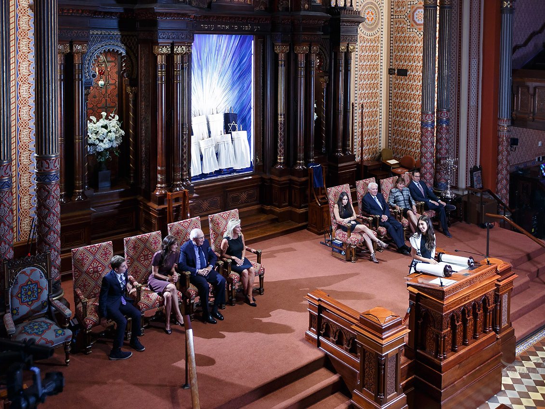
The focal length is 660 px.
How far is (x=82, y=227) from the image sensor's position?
370 inches

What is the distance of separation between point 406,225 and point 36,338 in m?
6.43

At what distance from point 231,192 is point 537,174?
7.69 meters

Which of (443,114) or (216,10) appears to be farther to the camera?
(443,114)

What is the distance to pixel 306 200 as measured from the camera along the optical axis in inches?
465

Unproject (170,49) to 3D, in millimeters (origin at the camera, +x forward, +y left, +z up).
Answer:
(9623, 1475, 2248)

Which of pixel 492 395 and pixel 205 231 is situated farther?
pixel 205 231

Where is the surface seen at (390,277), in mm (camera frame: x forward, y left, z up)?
(9486, -1705, -1056)

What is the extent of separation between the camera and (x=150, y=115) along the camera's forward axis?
9981mm

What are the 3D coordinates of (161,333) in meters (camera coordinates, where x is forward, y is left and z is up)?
(7.64, 1.28, -1.49)

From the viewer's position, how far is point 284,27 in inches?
443

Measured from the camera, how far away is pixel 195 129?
1075 centimetres

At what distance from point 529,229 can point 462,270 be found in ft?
25.2

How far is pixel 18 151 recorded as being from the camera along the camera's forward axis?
8.92 meters

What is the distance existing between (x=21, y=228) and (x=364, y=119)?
7.13 meters

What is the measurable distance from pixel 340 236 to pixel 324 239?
923mm

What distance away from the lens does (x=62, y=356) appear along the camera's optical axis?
715 centimetres

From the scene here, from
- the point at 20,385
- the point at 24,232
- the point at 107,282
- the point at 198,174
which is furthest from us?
the point at 198,174

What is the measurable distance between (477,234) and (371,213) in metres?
2.44

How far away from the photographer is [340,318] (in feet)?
23.3

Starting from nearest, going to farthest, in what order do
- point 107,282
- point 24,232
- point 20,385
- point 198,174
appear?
point 20,385, point 107,282, point 24,232, point 198,174

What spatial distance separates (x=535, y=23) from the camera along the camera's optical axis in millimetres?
14907

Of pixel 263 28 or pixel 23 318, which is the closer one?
pixel 23 318
